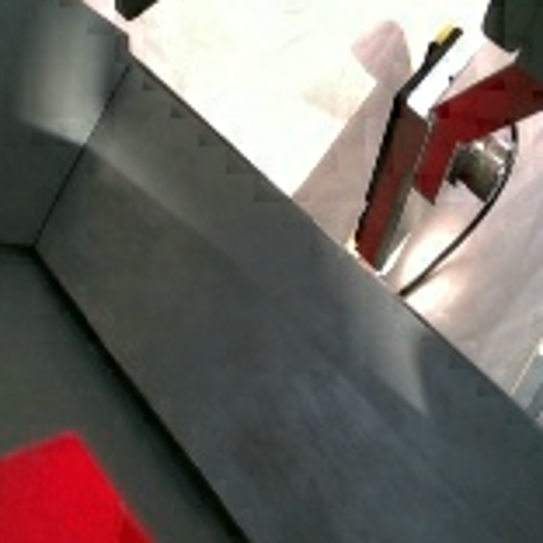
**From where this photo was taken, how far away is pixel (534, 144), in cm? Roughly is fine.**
53 cm

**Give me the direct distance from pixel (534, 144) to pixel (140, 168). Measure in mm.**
370 mm

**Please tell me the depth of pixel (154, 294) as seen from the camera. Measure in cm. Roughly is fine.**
45 cm

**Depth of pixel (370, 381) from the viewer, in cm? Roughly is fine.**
43 cm

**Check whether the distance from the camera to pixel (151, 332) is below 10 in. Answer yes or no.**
No

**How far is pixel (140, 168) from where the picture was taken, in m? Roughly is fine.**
0.51 m

